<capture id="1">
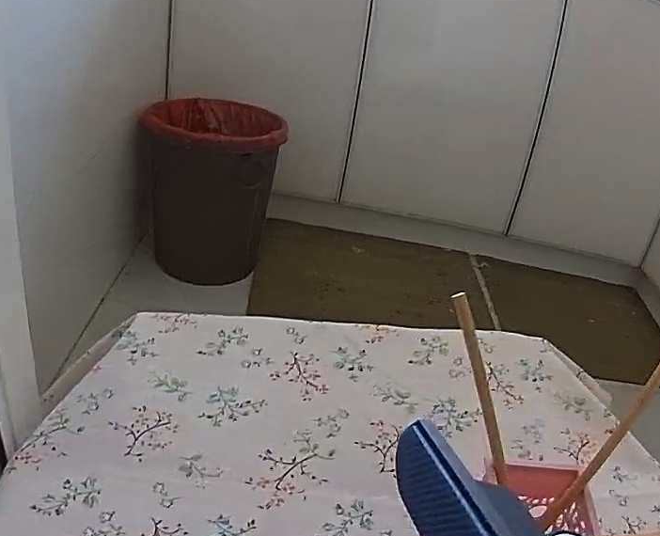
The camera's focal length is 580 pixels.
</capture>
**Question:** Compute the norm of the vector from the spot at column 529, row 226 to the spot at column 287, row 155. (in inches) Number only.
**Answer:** 23.2

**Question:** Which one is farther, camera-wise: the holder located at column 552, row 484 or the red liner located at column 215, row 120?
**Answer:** red liner

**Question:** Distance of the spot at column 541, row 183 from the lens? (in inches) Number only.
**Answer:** 49.5

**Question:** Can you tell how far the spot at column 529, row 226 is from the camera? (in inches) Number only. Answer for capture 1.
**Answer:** 51.9

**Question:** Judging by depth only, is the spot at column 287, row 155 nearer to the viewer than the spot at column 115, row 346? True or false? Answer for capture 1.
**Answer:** false

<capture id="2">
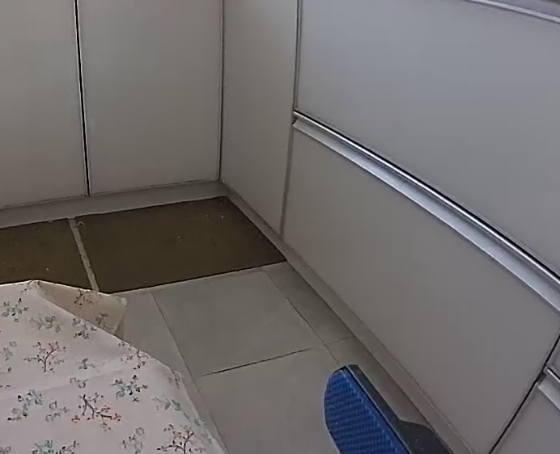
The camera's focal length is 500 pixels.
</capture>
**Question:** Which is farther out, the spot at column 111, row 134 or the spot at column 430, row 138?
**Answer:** spot at column 111, row 134

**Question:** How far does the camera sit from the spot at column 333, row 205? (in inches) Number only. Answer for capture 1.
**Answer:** 51.4

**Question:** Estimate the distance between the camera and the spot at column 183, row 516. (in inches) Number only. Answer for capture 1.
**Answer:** 14.8

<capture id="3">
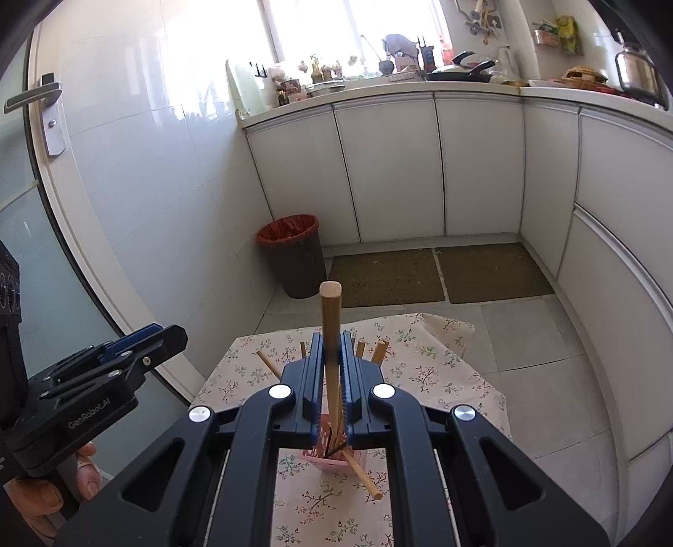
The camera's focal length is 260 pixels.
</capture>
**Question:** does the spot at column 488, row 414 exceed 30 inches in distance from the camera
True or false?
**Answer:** false

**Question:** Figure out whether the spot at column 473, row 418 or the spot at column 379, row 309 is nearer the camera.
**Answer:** spot at column 473, row 418

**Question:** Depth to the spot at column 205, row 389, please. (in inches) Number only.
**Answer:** 19.8

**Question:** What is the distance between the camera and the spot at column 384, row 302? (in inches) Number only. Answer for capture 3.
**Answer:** 39.2

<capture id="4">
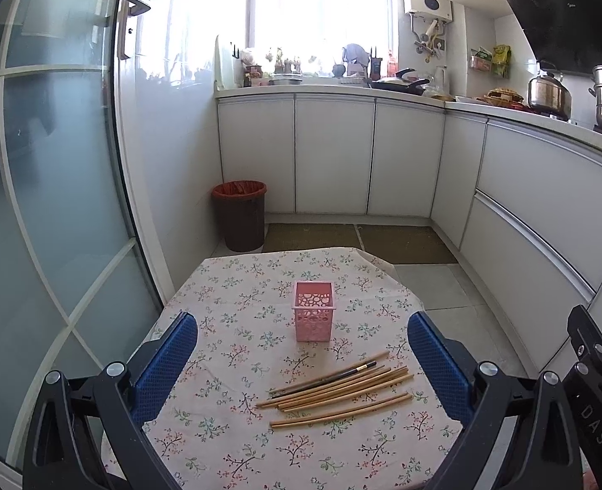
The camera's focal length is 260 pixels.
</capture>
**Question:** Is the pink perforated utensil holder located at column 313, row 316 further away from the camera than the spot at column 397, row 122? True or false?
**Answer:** false

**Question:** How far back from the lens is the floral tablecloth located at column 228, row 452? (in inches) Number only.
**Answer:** 11.3

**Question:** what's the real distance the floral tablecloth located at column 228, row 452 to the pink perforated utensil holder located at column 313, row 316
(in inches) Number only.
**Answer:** 11.1

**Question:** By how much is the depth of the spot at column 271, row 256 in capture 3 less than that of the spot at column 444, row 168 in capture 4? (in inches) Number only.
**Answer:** 7.1

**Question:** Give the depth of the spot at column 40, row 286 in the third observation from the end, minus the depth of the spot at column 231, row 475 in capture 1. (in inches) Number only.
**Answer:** 10.0

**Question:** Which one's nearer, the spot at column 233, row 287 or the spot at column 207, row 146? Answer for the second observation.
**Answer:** spot at column 233, row 287

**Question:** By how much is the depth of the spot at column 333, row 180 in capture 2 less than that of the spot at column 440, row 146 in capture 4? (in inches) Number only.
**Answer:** 7.5

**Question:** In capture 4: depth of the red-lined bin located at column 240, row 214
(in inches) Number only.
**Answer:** 45.5

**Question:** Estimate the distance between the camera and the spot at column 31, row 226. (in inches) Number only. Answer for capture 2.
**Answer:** 51.5

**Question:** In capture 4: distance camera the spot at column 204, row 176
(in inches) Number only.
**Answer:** 43.5

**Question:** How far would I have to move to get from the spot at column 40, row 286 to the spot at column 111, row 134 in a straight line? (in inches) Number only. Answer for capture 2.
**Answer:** 28.5

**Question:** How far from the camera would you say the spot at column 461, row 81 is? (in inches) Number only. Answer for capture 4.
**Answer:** 47.9

